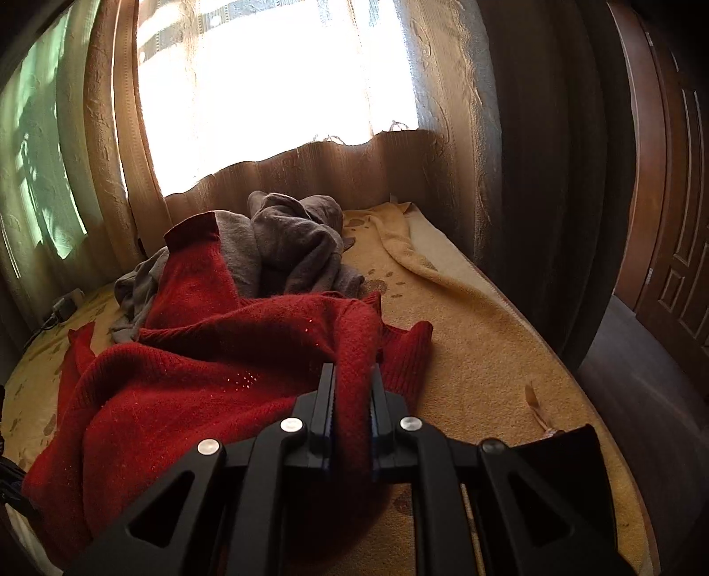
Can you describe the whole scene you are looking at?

I see a bed covered with a yellowish-tan blanket, with a red knit garment and some grey clothing piled on it. My black gripper jaws are at the red garment in the foreground. Behind the bed is a bright window with curtains, and a brown panelled door is on the right.

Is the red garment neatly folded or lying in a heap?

It is lying in a loose, crumpled heap.

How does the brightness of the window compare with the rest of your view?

The window is blown out to bright white, while much of the rest of the room is dim.

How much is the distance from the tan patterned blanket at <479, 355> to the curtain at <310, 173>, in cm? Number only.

46.6

